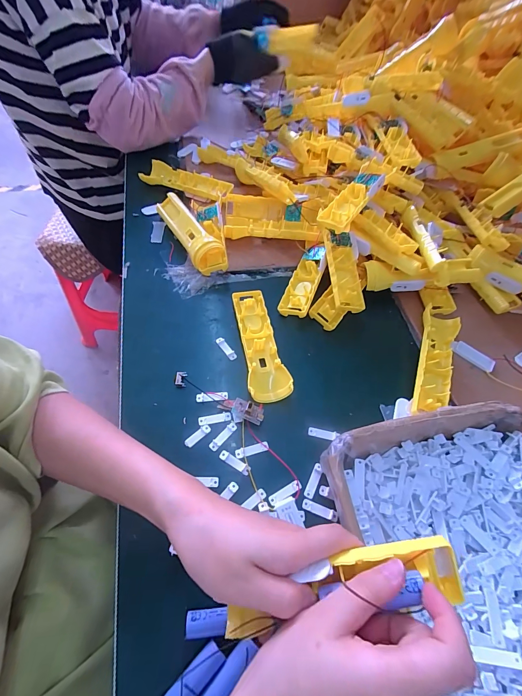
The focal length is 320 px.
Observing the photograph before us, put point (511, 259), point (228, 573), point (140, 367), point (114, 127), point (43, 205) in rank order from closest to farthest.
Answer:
point (228, 573)
point (140, 367)
point (511, 259)
point (114, 127)
point (43, 205)

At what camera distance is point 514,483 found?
0.991ft

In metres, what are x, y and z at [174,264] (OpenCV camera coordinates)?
(-0.131, -0.126, 0.482)

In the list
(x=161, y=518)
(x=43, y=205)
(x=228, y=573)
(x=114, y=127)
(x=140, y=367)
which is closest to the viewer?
(x=228, y=573)

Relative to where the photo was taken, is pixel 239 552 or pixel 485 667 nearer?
pixel 239 552

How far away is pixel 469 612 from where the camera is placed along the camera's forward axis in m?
0.26

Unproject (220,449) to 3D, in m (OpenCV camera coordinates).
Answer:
(-0.044, 0.112, 0.350)

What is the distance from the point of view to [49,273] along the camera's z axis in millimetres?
1372

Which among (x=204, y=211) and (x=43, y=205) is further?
(x=43, y=205)

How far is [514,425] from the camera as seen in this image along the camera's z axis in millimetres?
322

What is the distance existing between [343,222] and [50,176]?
0.69 m

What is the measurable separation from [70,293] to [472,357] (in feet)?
3.70

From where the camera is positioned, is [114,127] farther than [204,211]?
Yes

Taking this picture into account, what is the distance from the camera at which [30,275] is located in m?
1.38

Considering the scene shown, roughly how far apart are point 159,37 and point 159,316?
72.7cm

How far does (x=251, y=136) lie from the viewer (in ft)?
2.23

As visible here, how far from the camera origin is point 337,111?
622mm

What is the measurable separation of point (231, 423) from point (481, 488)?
0.850ft

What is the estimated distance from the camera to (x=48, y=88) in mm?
560

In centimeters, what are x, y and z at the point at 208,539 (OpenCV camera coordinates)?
(-3.4, 12.3, 20.4)

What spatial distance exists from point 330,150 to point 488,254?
30.6cm

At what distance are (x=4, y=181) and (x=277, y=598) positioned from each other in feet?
7.50

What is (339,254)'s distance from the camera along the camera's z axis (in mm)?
454
